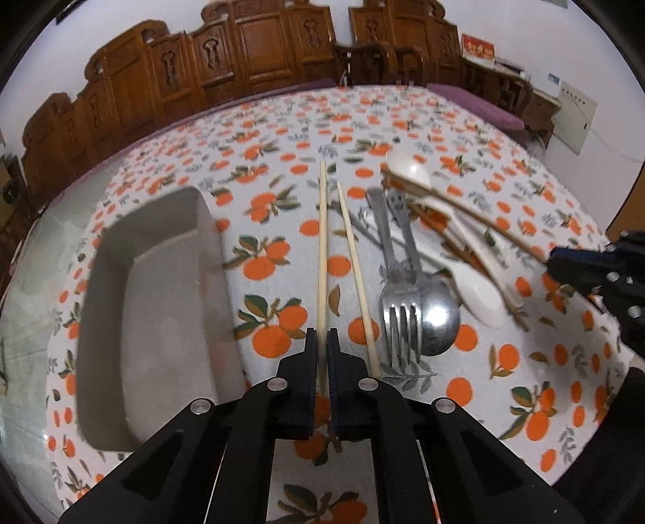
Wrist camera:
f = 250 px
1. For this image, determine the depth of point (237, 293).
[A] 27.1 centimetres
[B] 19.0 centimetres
[B] 19.0 centimetres
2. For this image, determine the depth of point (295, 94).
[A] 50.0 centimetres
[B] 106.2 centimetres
[A] 50.0 centimetres
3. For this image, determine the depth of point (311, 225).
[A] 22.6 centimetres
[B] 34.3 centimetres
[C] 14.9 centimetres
[A] 22.6 centimetres
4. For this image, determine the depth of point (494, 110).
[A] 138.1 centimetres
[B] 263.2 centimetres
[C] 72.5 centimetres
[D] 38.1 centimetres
[C] 72.5 centimetres
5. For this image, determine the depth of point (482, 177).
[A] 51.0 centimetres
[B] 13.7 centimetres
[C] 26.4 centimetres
[C] 26.4 centimetres
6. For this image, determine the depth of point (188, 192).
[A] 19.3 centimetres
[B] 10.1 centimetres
[A] 19.3 centimetres
